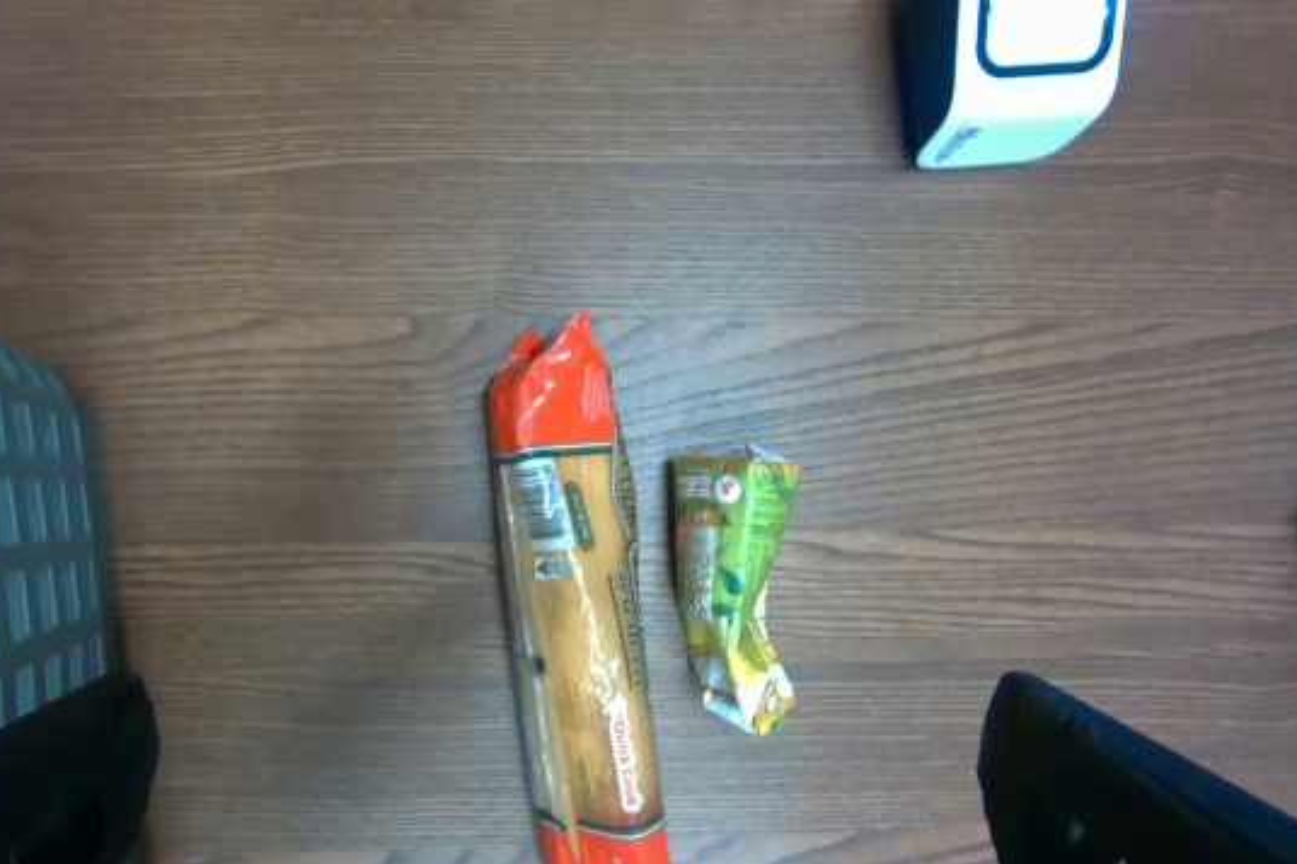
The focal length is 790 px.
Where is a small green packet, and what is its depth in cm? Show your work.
Position in the image: (731, 487)
Edge pixels: (735, 456), (735, 724)
Span in pixels = 724 - 456 = 268 px
True span: about 13.0 cm
Depth = focal length * true span / span in pixels = 790 * 13.0 / 268 = 38.3 cm
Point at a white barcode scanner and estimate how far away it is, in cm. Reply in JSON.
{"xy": [1012, 61], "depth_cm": 39.5}
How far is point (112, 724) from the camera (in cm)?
8.7
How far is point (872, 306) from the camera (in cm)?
45.0
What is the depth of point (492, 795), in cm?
41.6
